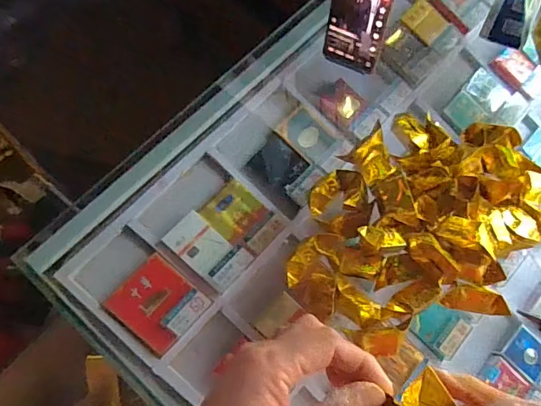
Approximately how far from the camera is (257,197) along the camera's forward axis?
592 millimetres

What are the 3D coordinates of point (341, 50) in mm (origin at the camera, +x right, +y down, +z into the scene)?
(92, -191, 584)

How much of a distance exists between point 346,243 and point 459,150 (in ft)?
0.533

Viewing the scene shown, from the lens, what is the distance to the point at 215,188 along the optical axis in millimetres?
596

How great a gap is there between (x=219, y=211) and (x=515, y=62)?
0.510 m

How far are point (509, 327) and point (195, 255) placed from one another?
0.432m

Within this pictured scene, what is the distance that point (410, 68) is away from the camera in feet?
2.092

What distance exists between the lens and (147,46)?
5.748ft

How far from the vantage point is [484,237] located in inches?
17.14

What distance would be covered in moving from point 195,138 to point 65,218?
0.175 meters

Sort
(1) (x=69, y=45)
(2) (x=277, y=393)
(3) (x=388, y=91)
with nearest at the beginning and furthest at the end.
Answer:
(2) (x=277, y=393) → (3) (x=388, y=91) → (1) (x=69, y=45)

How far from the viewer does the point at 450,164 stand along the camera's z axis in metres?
0.486

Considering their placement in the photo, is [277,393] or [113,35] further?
[113,35]

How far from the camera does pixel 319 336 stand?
0.855 feet

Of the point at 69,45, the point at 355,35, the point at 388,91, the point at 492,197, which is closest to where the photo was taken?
the point at 492,197

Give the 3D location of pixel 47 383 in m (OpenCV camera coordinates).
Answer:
(-0.368, 0.304, 0.806)

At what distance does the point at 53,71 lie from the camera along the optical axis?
1782 millimetres

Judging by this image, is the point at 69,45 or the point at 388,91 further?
the point at 69,45

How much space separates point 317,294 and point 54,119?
5.281ft

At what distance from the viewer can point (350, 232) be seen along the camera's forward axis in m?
0.495

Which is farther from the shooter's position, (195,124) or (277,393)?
(195,124)

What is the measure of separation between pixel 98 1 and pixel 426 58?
1.420m

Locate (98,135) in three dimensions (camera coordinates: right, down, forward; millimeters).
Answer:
(-633, -248, 1830)
